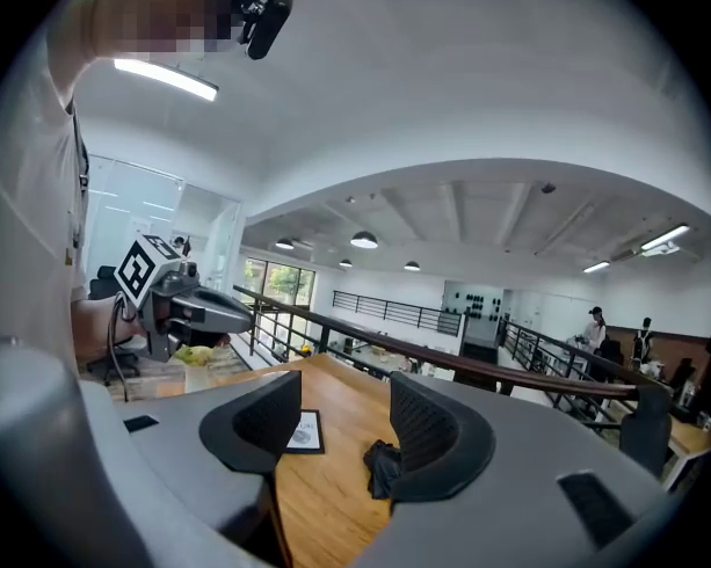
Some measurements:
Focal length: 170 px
What is the distance between the camera and pixel (367, 252) (feet)? Format: JSON
Answer:
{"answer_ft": 23.9}
Range to pixel (391, 254) (feet)? Format: JSON
Answer:
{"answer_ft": 22.3}
Camera-to-pixel (365, 262) range (feet)? Format: JSON
Answer:
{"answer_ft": 23.8}
Could you estimate how far pixel (316, 369) is from the camera (feet)? Format: JSON
Answer:
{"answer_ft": 3.2}
What's the distance between pixel (316, 369) and pixel (365, 262) (feet)? Format: JSON
Answer:
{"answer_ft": 21.2}
